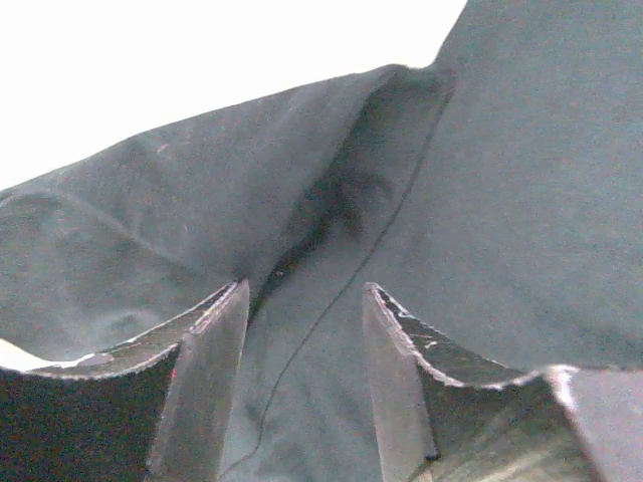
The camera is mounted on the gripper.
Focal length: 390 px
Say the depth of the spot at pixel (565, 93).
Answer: ~17.5 cm
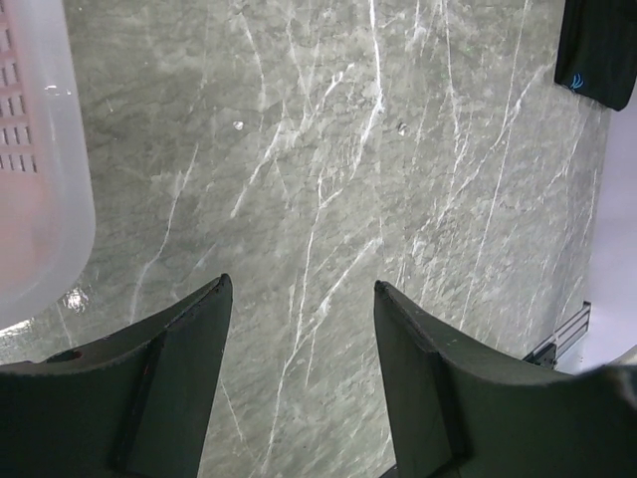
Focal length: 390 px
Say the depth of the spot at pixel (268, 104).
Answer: ~29.1 cm
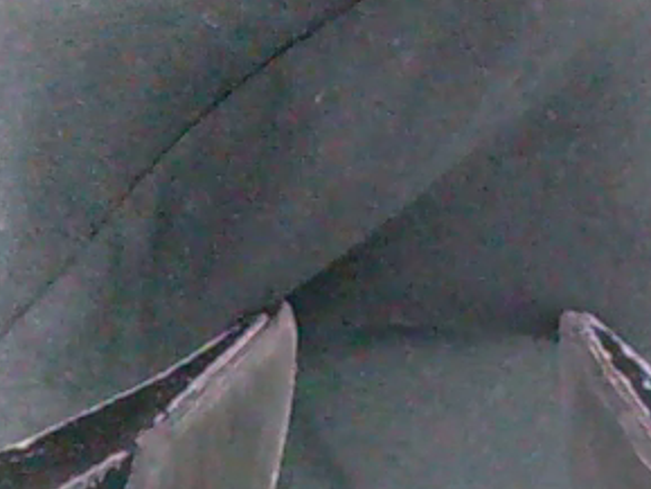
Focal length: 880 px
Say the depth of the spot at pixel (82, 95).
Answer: ~13.7 cm
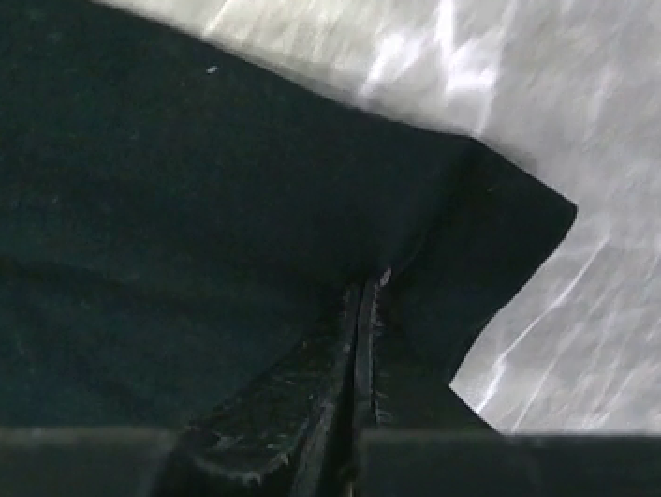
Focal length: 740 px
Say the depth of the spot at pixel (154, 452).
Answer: ~3.5 cm
